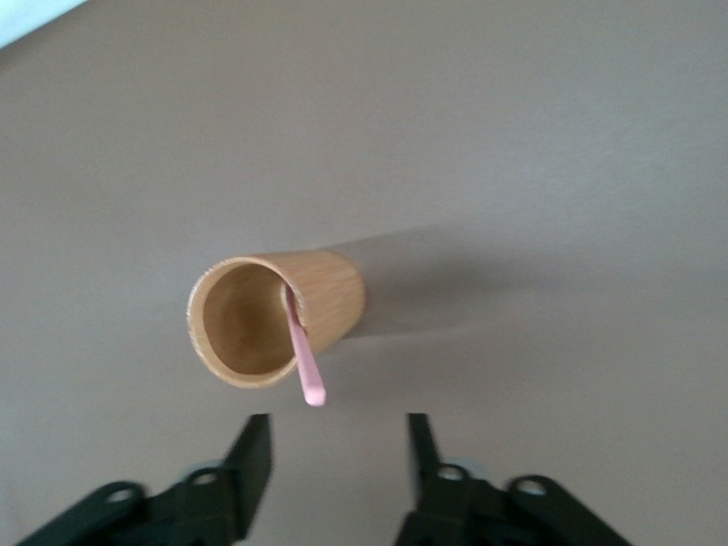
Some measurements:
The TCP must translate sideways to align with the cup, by 8.6 centimetres to the left.
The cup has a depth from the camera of 32.9 centimetres.
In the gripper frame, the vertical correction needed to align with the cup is 1.2 centimetres up.
